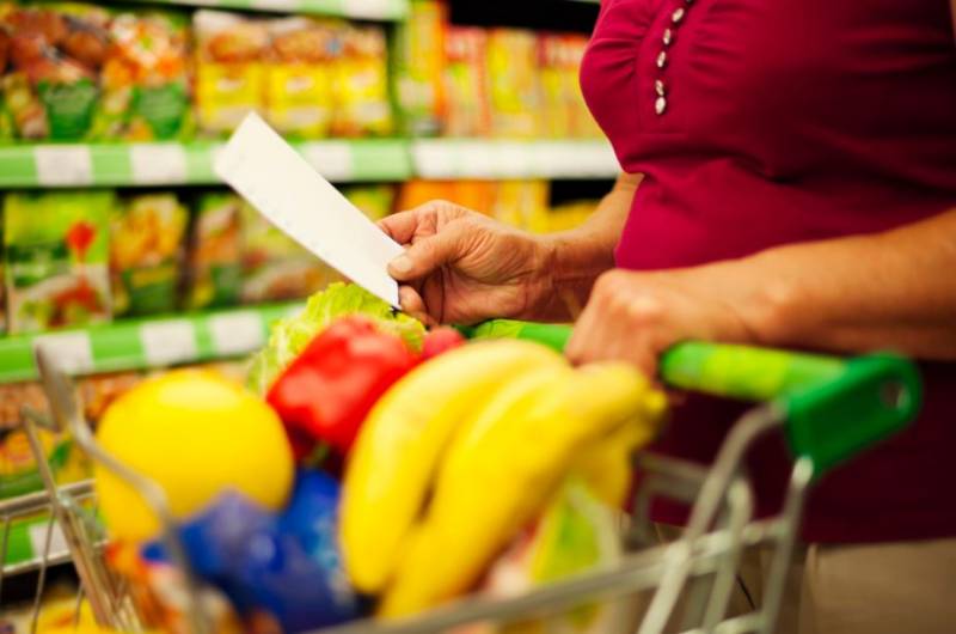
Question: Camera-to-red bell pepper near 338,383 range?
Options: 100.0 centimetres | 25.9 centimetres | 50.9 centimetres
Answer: 100.0 centimetres

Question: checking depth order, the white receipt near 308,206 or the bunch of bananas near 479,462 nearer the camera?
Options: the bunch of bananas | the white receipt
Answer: the bunch of bananas

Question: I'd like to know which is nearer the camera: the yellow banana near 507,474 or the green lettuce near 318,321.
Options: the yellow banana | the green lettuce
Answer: the yellow banana

